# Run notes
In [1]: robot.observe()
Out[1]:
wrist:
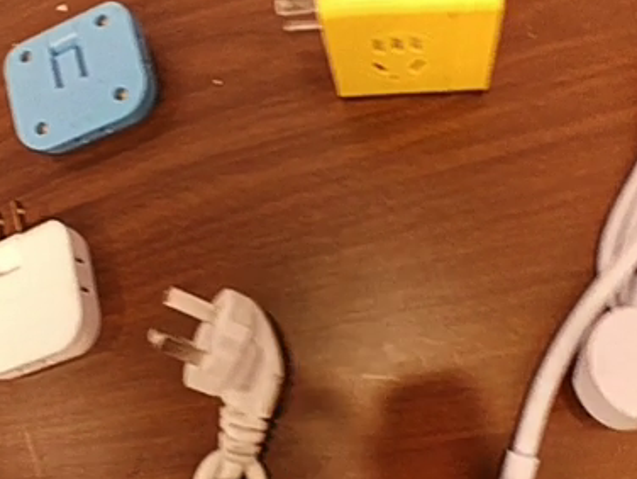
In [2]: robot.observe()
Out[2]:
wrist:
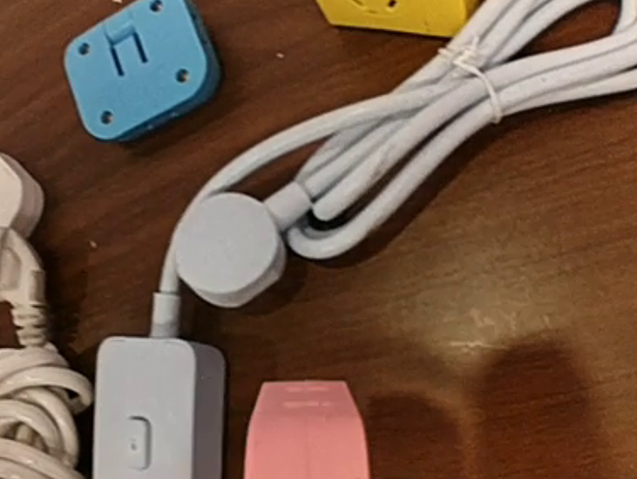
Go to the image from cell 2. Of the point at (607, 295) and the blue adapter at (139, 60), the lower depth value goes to the point at (607, 295).
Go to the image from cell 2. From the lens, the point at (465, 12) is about 19.2 centimeters away.
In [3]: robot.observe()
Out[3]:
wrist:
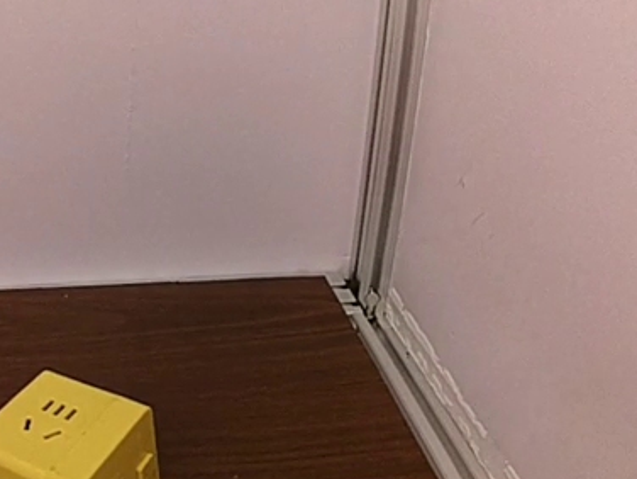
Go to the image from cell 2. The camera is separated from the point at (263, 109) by 23.4 centimeters.
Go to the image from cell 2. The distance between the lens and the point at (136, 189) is 24.6 centimeters.
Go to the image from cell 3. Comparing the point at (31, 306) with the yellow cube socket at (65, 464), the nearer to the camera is the yellow cube socket at (65, 464).
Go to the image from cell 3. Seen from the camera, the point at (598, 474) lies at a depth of 24.9 centimeters.
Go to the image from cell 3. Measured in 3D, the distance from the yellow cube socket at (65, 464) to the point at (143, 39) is 31.8 centimeters.
